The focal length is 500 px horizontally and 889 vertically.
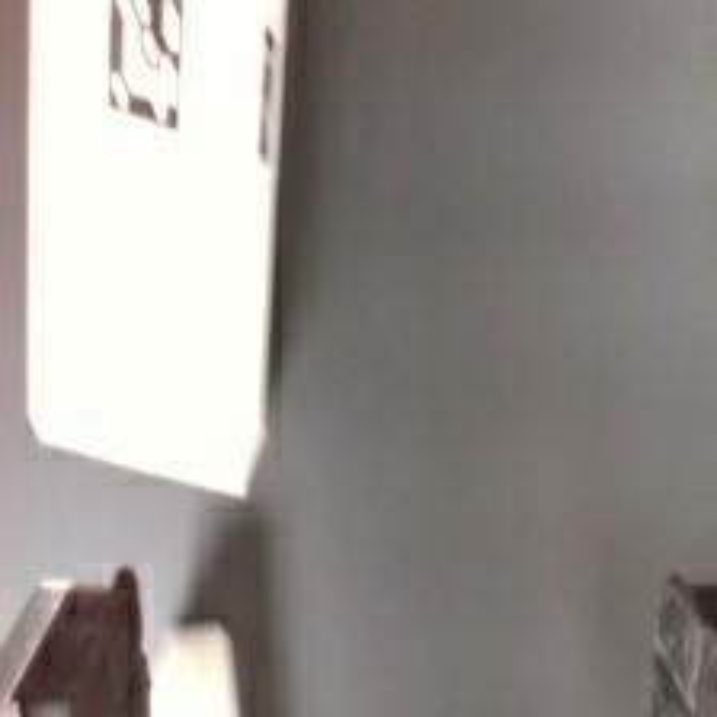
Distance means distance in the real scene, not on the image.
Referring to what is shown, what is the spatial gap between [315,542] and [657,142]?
0.134m

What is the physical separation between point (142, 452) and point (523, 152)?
127mm

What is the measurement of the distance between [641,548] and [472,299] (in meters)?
0.078

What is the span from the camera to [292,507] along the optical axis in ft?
0.581

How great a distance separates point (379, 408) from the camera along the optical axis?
0.172 metres

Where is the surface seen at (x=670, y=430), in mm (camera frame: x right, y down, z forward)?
(104, 15, 172)

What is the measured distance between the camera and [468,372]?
17.0cm

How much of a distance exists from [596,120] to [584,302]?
0.033 m

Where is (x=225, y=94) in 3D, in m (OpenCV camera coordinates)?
(-0.036, -0.038, 0.133)

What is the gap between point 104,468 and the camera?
17.6cm

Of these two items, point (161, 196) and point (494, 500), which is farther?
point (494, 500)

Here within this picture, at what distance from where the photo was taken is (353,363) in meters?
0.171

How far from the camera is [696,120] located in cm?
15.9

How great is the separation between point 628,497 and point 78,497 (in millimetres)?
191

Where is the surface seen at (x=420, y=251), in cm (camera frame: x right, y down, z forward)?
(1.9, -1.9, 16.6)

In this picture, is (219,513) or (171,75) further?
(219,513)

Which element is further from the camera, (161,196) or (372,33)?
(372,33)

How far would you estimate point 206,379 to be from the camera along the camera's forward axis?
0.470ft

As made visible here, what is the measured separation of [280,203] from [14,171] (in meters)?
0.087

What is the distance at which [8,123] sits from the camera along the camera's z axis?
0.163 metres

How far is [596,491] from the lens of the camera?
0.175m
